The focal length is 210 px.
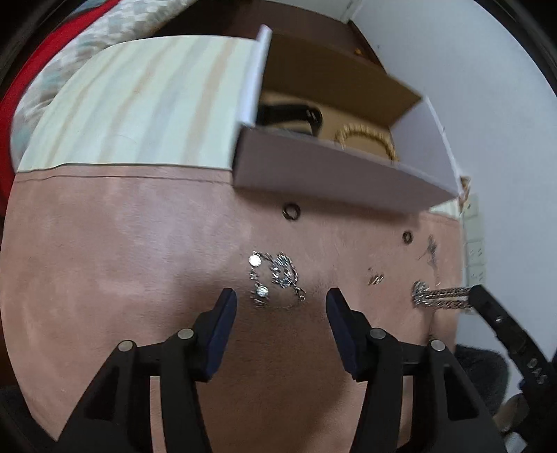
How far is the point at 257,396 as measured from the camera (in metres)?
0.119

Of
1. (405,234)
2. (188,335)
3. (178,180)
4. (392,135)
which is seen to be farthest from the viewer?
(392,135)

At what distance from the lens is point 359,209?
17.1 cm

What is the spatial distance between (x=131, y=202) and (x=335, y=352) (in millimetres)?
185

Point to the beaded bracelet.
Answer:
(369, 139)

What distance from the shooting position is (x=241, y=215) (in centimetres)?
14.2

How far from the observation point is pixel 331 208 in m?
0.163

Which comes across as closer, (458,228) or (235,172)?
(235,172)

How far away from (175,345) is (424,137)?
0.839 feet

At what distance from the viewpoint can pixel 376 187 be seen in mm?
128

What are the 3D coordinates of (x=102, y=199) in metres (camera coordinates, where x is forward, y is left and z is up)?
(0.114, 0.128, 0.026)

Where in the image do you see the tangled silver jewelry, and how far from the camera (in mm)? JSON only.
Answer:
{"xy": [275, 275], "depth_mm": 141}

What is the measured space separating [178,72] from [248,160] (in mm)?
159

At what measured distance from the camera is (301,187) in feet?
0.452

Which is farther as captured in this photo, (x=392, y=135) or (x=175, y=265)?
(x=392, y=135)

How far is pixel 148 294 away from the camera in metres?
0.114

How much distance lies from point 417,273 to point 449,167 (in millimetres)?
108

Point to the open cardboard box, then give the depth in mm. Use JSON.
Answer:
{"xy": [341, 181], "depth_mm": 125}

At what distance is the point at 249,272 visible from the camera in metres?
0.136

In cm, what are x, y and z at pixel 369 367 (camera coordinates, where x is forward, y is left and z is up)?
(6.1, -3.2, -4.7)

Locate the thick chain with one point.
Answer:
(438, 298)
